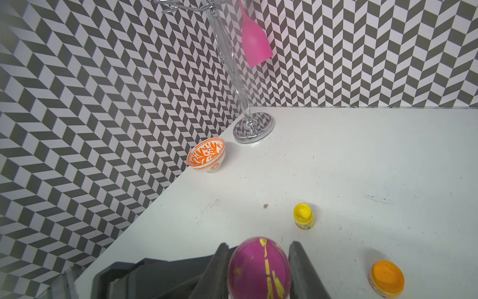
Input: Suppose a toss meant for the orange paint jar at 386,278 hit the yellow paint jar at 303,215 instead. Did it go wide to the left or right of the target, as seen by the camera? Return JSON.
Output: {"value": "left"}
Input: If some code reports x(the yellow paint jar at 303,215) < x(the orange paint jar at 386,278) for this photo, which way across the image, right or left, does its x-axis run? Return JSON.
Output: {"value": "right"}
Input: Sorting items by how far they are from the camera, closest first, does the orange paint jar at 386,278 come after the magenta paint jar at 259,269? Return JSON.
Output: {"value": "yes"}
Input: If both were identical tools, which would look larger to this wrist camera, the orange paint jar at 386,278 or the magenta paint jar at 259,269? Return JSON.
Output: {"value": "the magenta paint jar"}
